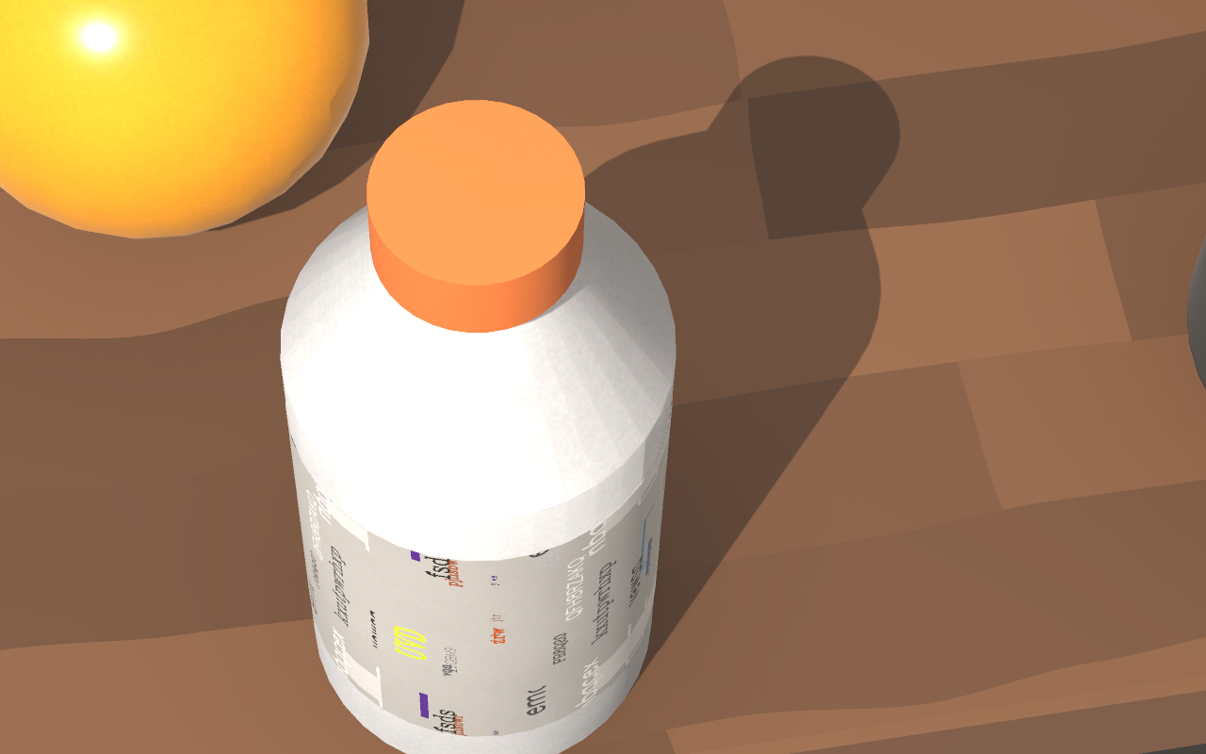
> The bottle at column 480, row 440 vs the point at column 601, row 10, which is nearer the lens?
the bottle at column 480, row 440
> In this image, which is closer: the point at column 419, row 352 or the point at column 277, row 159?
the point at column 419, row 352
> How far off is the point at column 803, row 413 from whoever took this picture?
23.1 inches
